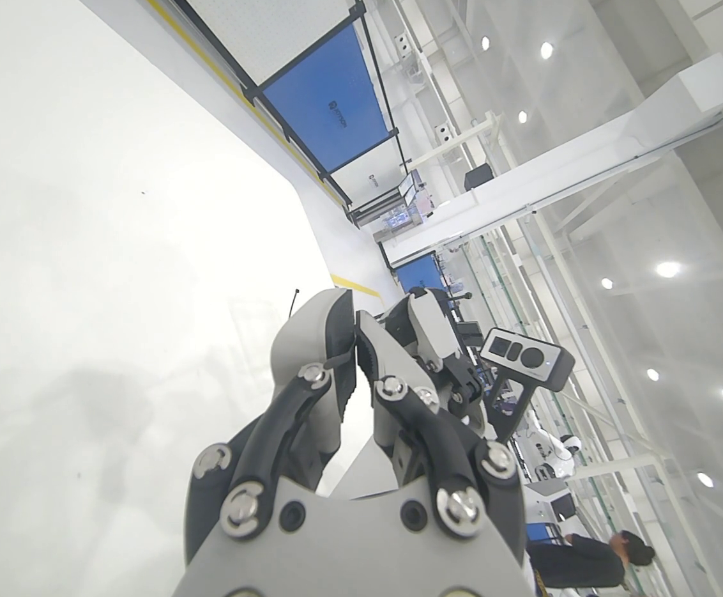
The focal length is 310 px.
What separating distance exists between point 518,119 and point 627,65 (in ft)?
5.096

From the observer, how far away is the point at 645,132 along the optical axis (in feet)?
6.949

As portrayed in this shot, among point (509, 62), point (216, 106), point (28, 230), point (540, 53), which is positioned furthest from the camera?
point (509, 62)

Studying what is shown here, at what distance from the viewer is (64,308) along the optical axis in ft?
0.587

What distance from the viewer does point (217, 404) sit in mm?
260

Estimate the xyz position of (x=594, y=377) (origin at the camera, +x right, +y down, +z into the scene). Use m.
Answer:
(3.170, 1.069, 4.040)

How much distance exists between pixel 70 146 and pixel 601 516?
20.849ft

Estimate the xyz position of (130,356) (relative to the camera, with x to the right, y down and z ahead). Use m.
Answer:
(-0.170, 0.043, 0.207)

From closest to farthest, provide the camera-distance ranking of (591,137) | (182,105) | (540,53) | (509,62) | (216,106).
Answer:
(182,105)
(216,106)
(591,137)
(540,53)
(509,62)

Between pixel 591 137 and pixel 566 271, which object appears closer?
pixel 591 137

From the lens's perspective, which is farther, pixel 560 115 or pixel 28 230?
pixel 560 115

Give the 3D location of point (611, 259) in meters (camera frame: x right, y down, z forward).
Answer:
(2.869, -0.447, 3.448)

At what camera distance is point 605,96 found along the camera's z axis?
2637 millimetres

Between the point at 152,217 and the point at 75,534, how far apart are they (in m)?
0.249

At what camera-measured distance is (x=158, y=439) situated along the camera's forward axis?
0.202m

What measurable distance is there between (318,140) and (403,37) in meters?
2.995

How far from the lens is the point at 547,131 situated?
11.454ft

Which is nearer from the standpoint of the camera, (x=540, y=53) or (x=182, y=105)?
(x=182, y=105)

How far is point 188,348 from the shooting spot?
0.842 ft

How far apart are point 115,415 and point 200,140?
0.366 meters

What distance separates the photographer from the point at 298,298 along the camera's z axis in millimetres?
476

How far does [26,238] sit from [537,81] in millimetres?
4497

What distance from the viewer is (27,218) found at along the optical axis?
0.176 m
